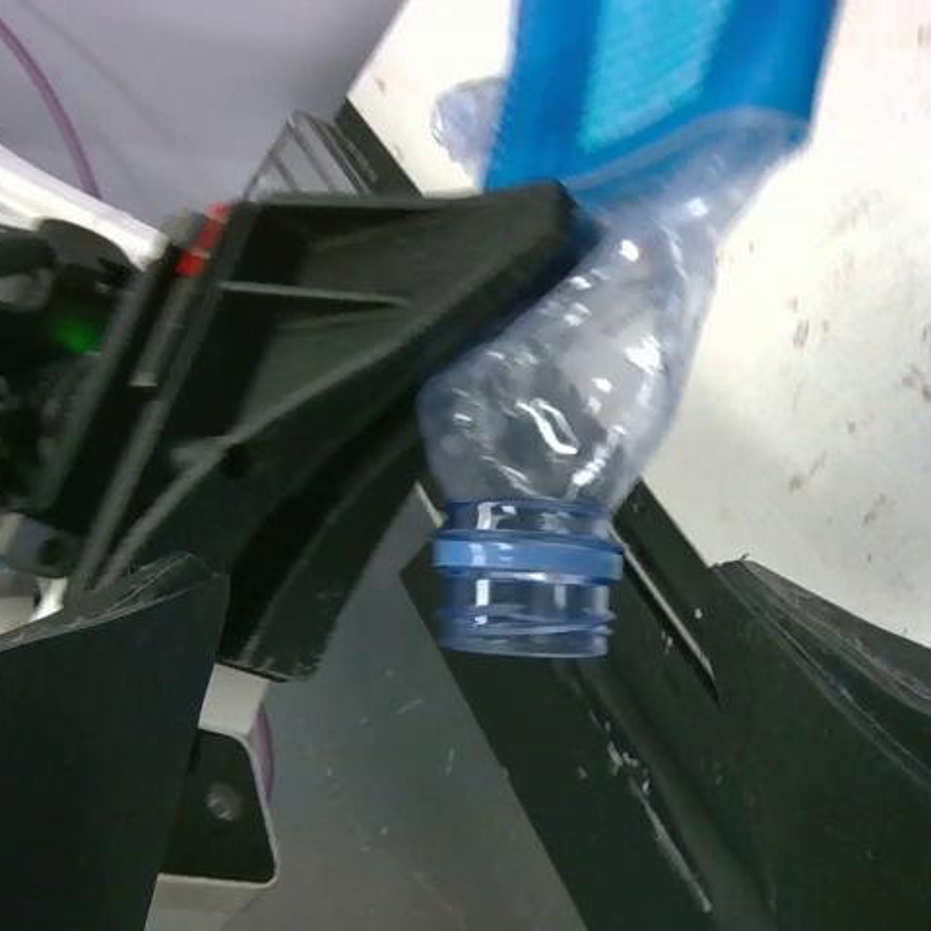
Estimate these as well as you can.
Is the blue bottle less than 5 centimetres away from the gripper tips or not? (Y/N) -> N
